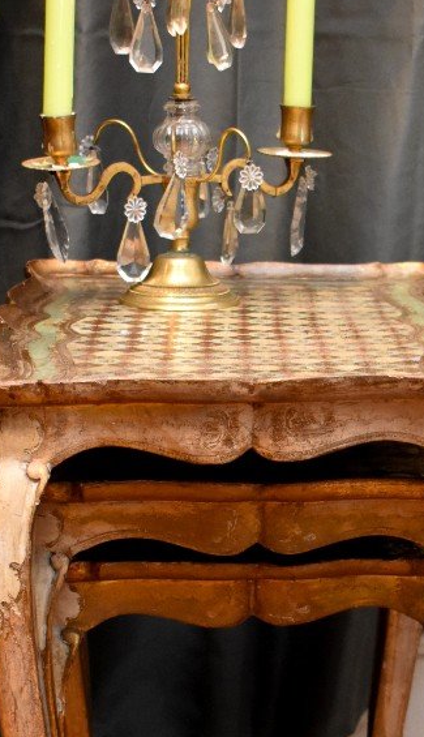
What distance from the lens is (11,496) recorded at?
1.19 metres

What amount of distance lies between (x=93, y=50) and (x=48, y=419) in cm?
67

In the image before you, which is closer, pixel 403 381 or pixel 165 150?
pixel 403 381

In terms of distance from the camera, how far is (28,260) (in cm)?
179

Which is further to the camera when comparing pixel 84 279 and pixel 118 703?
pixel 118 703

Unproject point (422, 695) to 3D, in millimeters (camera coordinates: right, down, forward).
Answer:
(264, 411, 1992)

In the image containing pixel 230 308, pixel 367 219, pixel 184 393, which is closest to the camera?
pixel 184 393

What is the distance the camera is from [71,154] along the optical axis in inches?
54.8

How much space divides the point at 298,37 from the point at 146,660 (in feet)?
2.65

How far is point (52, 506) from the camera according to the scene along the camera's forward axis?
126 centimetres

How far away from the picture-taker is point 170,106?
58.3 inches

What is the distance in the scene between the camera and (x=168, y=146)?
1465 mm

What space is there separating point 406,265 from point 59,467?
0.45 m

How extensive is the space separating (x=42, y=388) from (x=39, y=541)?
157 mm

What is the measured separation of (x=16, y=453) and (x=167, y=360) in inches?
5.3

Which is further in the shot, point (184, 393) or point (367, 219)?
point (367, 219)

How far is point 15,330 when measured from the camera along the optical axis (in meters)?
1.34

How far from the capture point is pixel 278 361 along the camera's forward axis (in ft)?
4.01

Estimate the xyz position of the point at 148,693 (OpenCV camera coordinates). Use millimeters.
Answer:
(-77, 388, 1903)

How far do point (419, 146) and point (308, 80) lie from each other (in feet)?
1.22

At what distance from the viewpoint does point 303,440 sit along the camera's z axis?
1207mm

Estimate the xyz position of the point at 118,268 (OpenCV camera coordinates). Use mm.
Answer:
(-88, -94, 1535)

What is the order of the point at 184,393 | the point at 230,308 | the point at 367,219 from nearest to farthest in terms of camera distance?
the point at 184,393 < the point at 230,308 < the point at 367,219
